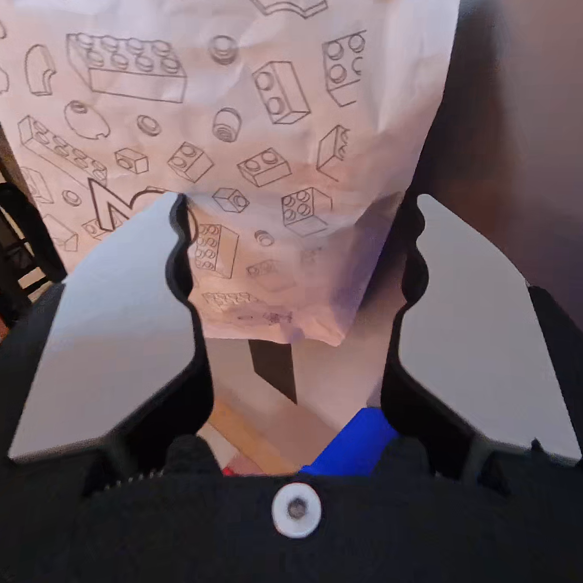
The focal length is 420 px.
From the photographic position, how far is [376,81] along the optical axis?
9.8 cm

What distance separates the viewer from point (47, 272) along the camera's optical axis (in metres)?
2.07

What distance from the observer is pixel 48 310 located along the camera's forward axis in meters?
0.09

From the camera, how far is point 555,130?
10.9 centimetres

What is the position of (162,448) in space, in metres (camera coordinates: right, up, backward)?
(-0.021, -0.025, -0.074)

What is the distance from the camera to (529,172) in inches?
4.78

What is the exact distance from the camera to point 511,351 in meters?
0.08

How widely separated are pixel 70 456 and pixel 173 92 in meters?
0.09

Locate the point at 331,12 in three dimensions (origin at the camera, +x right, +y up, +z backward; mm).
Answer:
(9, 67, -89)

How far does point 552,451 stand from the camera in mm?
64

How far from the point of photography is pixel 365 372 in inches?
10.07

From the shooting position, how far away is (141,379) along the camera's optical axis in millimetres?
73

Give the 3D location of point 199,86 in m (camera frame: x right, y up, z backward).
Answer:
(-0.024, 0.055, -0.103)
